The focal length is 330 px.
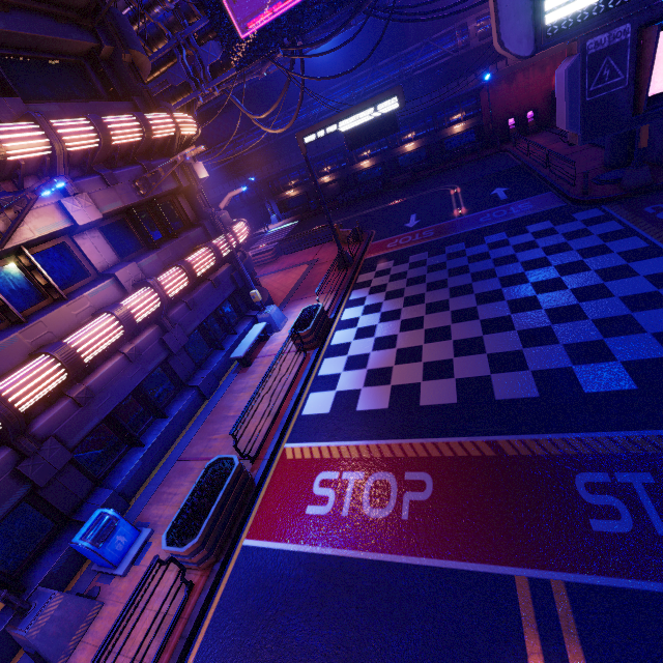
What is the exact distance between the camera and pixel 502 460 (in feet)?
22.4

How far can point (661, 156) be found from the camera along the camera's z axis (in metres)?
15.1

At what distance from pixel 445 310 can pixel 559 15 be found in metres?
10.2

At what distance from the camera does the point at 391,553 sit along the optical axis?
614 centimetres

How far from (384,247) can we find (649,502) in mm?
17289

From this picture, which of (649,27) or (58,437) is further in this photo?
(58,437)

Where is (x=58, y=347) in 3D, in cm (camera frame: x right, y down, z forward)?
(-646, 38, 785)

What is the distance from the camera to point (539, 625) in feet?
15.4

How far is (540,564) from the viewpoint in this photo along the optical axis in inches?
206

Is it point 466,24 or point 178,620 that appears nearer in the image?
point 178,620

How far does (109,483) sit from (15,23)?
1282 cm

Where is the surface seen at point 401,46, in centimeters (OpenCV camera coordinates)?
(987, -4030, 4681)

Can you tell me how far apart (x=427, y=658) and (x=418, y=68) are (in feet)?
139

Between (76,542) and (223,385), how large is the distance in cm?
645

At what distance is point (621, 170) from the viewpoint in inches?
640

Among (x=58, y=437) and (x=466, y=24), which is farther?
(x=466, y=24)

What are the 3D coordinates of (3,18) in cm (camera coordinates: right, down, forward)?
(-861, -823, 870)

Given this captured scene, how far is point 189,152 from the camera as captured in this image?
33.9ft

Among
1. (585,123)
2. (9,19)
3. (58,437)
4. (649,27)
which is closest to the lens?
(649,27)

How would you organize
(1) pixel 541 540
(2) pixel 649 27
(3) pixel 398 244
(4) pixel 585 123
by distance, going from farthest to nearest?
(3) pixel 398 244
(1) pixel 541 540
(4) pixel 585 123
(2) pixel 649 27

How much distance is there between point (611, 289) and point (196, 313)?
46.0 feet

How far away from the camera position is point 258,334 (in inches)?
566

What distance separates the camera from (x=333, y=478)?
796 cm
